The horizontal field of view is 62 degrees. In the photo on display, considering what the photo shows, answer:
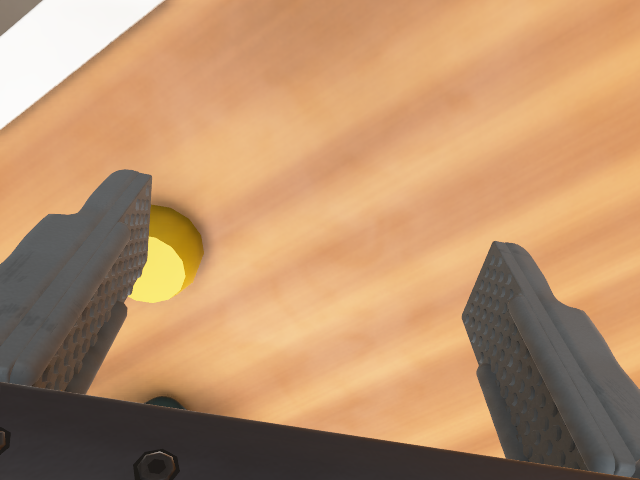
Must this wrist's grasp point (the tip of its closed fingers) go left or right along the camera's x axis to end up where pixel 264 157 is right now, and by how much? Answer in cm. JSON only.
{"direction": "left", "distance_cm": 2.4}

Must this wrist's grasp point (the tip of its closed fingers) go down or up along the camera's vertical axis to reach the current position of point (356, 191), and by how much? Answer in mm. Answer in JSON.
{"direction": "up", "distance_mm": 25}

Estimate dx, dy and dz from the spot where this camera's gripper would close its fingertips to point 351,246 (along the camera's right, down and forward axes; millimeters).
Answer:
(16, 0, 104)

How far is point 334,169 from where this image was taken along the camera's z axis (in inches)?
9.37

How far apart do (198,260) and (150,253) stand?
23 mm

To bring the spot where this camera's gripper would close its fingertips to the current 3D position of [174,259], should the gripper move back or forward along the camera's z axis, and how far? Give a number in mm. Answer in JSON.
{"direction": "forward", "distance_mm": 82}

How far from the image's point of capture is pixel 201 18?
208mm

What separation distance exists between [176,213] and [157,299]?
0.04 meters

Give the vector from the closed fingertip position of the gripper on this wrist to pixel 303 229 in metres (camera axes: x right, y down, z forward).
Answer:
(-0.007, -0.008, 0.099)

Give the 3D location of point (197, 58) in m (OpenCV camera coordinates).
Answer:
(-0.049, -0.073, 0.215)

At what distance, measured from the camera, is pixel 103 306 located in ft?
0.38

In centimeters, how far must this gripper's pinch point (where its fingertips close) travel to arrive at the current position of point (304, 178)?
9.2

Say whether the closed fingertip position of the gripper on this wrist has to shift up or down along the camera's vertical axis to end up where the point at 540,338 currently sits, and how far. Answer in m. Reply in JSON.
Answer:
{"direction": "down", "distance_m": 0.018}

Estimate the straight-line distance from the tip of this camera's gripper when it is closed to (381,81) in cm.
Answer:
9.8

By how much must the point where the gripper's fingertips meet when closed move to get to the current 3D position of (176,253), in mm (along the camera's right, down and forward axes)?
(-62, 3, 81)

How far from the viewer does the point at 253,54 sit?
21.4cm

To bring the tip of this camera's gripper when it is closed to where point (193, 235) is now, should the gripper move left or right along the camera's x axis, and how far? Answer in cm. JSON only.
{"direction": "left", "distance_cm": 5.8}

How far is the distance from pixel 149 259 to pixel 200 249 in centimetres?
2.6

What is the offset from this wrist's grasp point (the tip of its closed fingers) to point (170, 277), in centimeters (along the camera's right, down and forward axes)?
(-6.6, 1.4, 8.7)

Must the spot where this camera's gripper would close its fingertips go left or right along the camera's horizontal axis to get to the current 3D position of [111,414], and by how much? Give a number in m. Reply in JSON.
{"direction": "left", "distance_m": 0.024}
